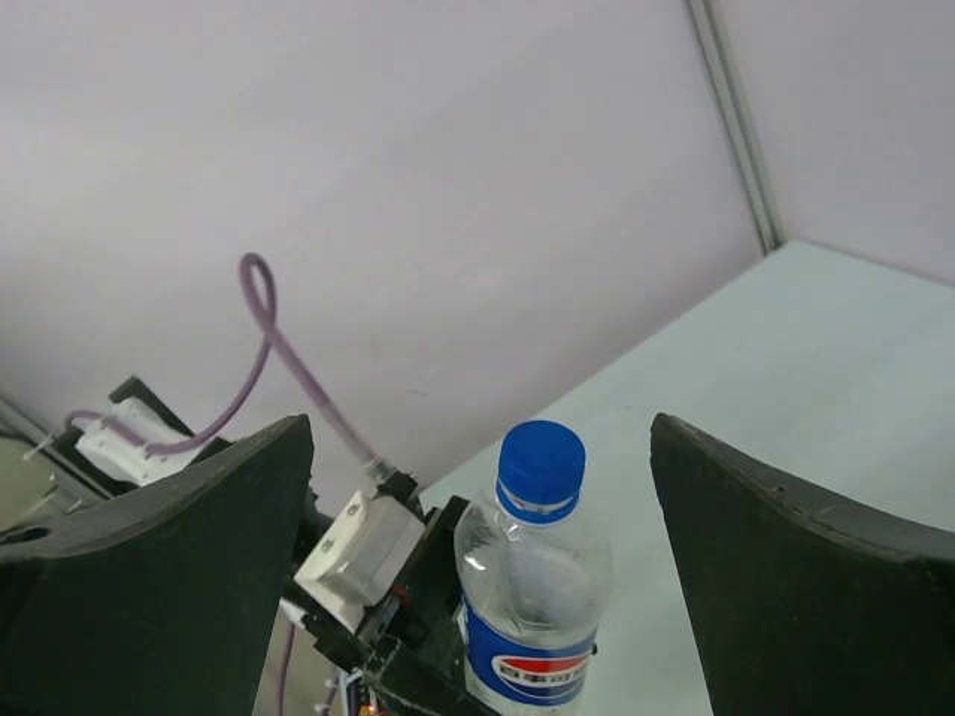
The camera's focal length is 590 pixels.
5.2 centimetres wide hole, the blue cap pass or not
Yes.
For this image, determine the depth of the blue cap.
Approx. 20.3 centimetres.
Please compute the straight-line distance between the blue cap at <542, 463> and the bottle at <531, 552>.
Approx. 4.9 centimetres.
